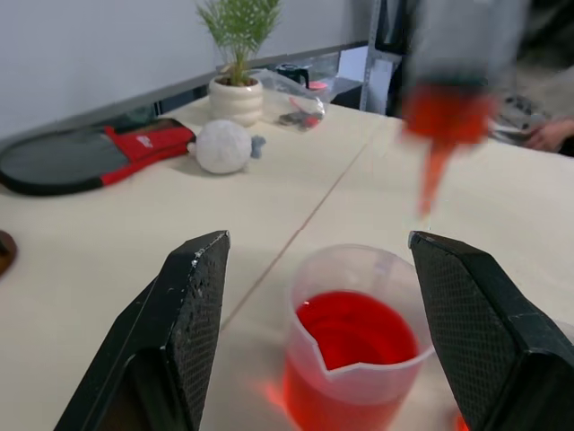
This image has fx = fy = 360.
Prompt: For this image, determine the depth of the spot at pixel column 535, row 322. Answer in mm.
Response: 60mm

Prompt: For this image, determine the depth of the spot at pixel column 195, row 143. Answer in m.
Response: 0.495m

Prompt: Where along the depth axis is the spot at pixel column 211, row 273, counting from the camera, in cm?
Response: 8.3cm

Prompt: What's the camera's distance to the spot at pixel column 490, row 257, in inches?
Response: 3.0in

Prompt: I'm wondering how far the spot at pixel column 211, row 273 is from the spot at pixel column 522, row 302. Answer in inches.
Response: 2.5in

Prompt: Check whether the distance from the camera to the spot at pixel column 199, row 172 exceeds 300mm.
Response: yes

